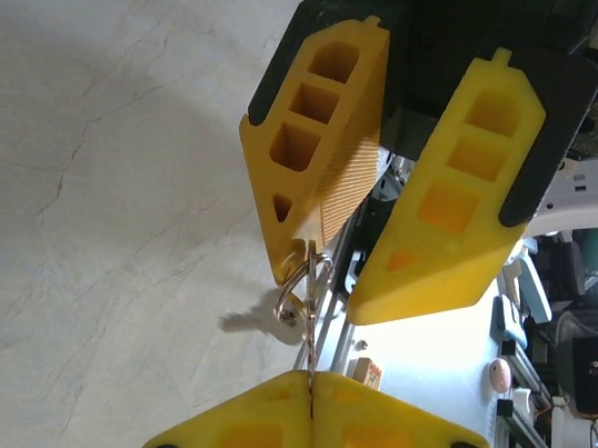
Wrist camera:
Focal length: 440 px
Input: distance from camera to the surface at (182, 209)?
A: 26.7 inches
B: 12.4 inches
C: 123.7 inches
D: 57.5 inches
Output: B: 12.4 inches
Input: Determine whether the surface at (368, 406) or the surface at (306, 260) is closer to the camera.
A: the surface at (368, 406)
B: the surface at (306, 260)
Output: A: the surface at (368, 406)
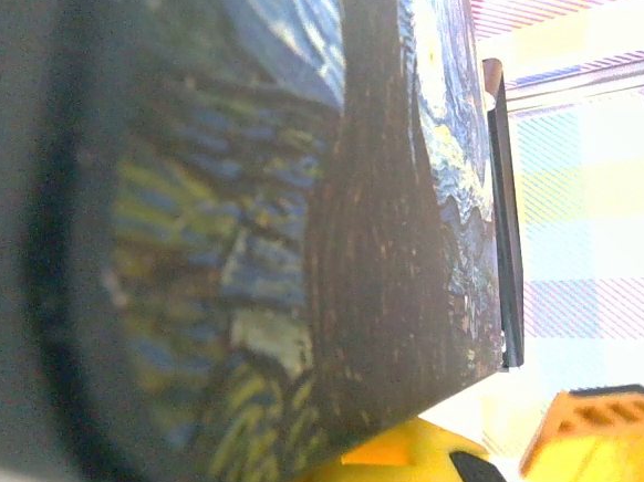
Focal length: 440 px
Input: distance from camera to the surface at (525, 153)?
A: 12.5 inches
B: 28.3 inches
C: 8.3 inches
D: 18.8 inches
Output: B: 28.3 inches
